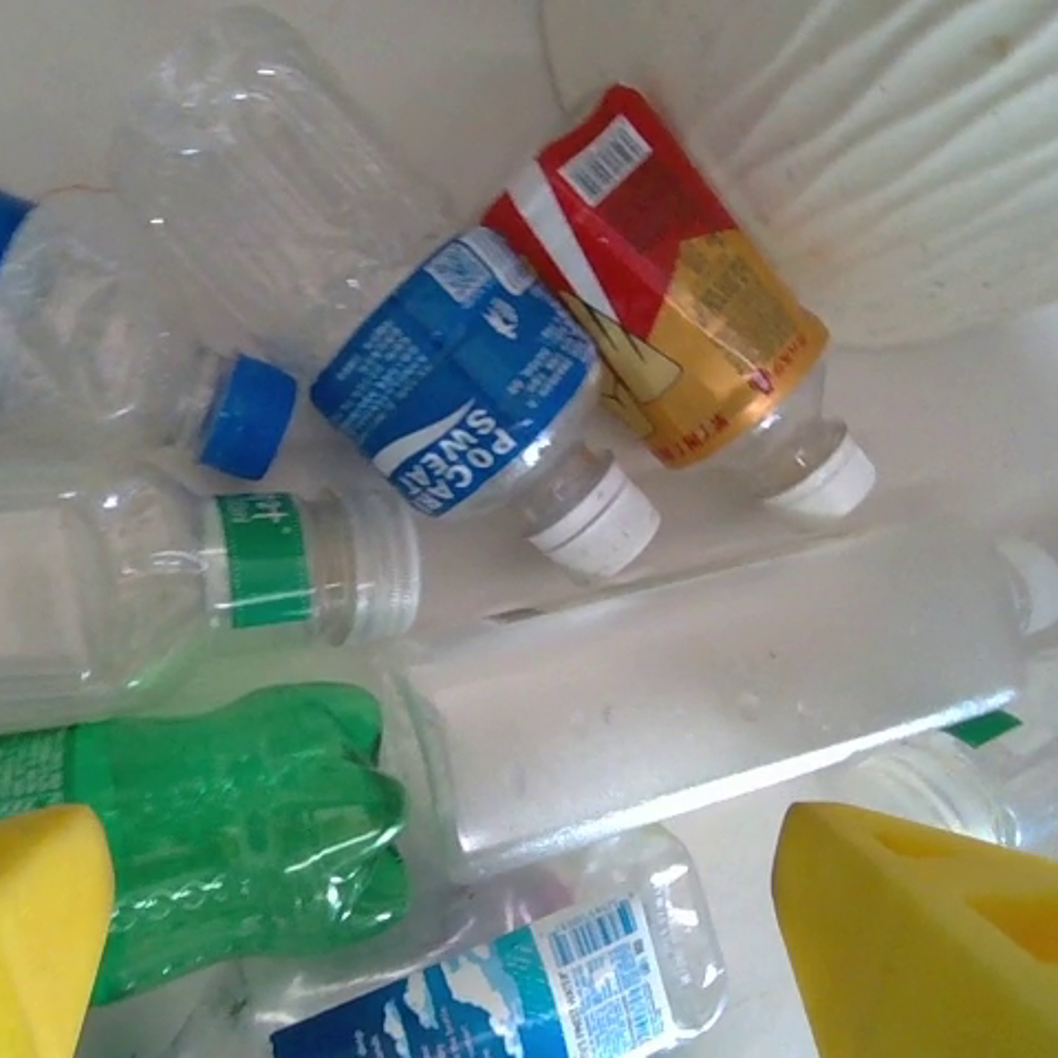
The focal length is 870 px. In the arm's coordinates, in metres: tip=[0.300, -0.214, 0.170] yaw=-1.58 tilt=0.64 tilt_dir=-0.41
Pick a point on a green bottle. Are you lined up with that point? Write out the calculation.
Green bottle: at (252, 816)
Going straight down, the gripper lands at: (312, 749)
Gap right in the picture ≈ -0.014 m
Gap up in the picture ≈ -0.013 m
Picture right, in the arm's axes = (cos(yaw), sin(yaw)) = (cos(-1.58), sin(-1.58)) = (-0.009, -1.000)
Picture up, in the arm's axes = (-sin(yaw), cos(yaw)) = (1.000, -0.009)
Move = gap right * picture right + gap up * picture up = -0.014 * (-0.009, -1.000) + (-0.013) * (1.000, -0.009) = (-0.013, 0.014) m
Goal = tip + move = (0.300, -0.214) + (-0.013, 0.014) = (0.287, -0.200) m
Distance to move = sqrt((-0.013)^2 + 0.014^2) = 0.019 m
Lined up (within 0.02 m)? 0.019 < 0.02, so yes
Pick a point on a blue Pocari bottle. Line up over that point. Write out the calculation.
Blue Pocari bottle: at (433, 347)
Going straight down, the gripper lands at: (312, 749)
Gap right in the picture ≈ 0.024 m
Gap up in the picture ≈ 0.088 m
Picture right, in the arm's axes = (cos(yaw), sin(yaw)) = (cos(-1.58), sin(-1.58)) = (-0.009, -1.000)
Picture up, in the arm's axes = (-sin(yaw), cos(yaw)) = (1.000, -0.009)
Move = gap right * picture right + gap up * picture up = 0.024 * (-0.009, -1.000) + 0.088 * (1.000, -0.009) = (0.088, -0.025) m
Goal = tip + move = (0.300, -0.214) + (0.088, -0.025) = (0.388, -0.239) m
Distance to move = sqrt(0.088^2 + (-0.025)^2) = 0.091 m
Lined up already (within 0.02 m)? 0.091 >= 0.02, so no
